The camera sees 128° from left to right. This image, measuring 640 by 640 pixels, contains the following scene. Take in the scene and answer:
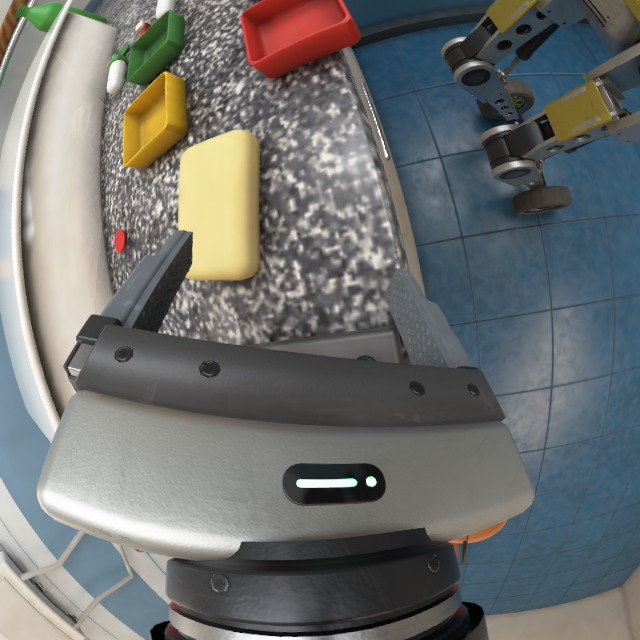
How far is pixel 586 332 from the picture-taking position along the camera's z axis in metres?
0.729

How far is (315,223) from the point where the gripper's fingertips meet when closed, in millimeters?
46

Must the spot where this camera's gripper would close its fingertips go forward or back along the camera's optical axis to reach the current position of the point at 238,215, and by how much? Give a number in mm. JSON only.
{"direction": "forward", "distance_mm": 22}

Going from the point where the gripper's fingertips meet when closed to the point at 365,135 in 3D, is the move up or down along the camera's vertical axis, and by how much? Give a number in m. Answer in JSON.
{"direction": "up", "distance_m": 0.087}

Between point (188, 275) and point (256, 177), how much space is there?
0.289ft

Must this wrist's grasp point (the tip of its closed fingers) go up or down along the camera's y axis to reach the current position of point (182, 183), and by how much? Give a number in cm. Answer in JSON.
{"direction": "up", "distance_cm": 7.3}

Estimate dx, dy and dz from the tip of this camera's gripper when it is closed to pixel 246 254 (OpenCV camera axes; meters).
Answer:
(-0.035, -0.013, 0.031)

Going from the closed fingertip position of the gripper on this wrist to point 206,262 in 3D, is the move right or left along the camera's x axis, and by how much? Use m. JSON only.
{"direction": "left", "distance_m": 0.066}

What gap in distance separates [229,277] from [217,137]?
0.103m

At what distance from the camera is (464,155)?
0.797 m

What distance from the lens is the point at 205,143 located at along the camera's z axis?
0.168 m

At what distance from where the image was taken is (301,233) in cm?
18.5

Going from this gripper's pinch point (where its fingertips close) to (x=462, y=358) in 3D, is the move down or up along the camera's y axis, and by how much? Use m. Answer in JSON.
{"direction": "down", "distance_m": 0.045}

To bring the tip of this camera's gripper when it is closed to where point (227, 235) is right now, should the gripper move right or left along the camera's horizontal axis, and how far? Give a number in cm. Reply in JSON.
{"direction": "left", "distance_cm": 4.7}

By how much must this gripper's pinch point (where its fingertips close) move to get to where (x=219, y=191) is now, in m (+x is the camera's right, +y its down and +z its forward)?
(-0.054, -0.056, 0.020)

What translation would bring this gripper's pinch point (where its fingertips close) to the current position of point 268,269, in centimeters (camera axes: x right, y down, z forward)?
(-2.4, -0.6, 5.2)

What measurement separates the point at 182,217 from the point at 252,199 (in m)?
0.059

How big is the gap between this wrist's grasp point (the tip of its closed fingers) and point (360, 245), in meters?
0.047

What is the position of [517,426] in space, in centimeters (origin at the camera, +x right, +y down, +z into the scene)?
(79.2, 42.7, 90.3)

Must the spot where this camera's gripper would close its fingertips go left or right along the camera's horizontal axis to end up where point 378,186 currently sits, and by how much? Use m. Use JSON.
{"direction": "right", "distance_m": 0.049}
